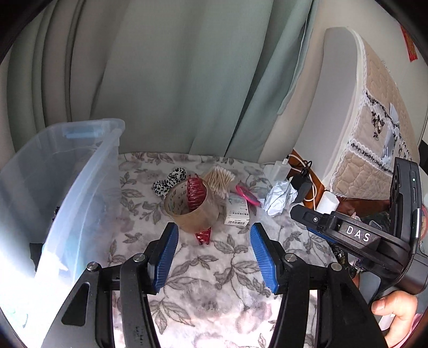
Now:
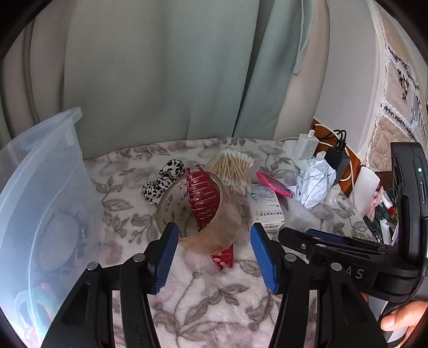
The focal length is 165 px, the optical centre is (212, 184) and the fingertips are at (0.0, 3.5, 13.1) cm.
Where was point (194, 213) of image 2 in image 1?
[188, 204]
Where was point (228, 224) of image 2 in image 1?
[209, 215]
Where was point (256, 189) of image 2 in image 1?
[233, 196]
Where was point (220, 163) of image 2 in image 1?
[210, 175]
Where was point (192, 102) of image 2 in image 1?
[197, 126]
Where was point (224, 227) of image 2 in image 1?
[206, 217]
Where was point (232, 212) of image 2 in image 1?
[213, 209]
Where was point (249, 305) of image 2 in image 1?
[217, 271]
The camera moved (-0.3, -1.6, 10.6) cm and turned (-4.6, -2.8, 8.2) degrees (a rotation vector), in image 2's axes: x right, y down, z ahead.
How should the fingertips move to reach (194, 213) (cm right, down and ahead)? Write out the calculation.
In image 1: (188, 204)
Lens distortion: small
Corrected for the turn = (188, 204) rotated by (4.6, 2.8, -8.2) degrees = (198, 193)
Disparity in y = 193 - 213 = -20 px
Pixels from centre = 193 - 184 = 9 px
Depth = (focal length * move down - pixels from centre * move ahead) / disparity = (165 * (-1.6) - 9 * 10.6) / (-20) = (-264 - 95.4) / (-20) = -359.4 / (-20) = 18.0 cm
Right of the camera: about -2.1 cm
Down from the camera: about 3.2 cm
Offset = (right, down, depth) - fingertips = (-2.1, 3.2, 18.0) - (0.0, 3.5, 13.1) = (-2.1, -0.3, 4.9) cm
If I closed now, would that point be between the fingertips? no
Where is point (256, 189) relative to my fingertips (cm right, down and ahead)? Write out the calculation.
In image 1: (233, 196)
Lens distortion: too large to triangulate
Estimated depth: about 23.8 cm
Right of the camera: about 6.5 cm
Down from the camera: about 0.8 cm
Offset = (right, down, depth) - fingertips = (6.5, 0.8, 23.8) - (0.0, 3.5, 13.1) = (6.5, -2.7, 10.7) cm
If I closed now, would that point be between the fingertips? no
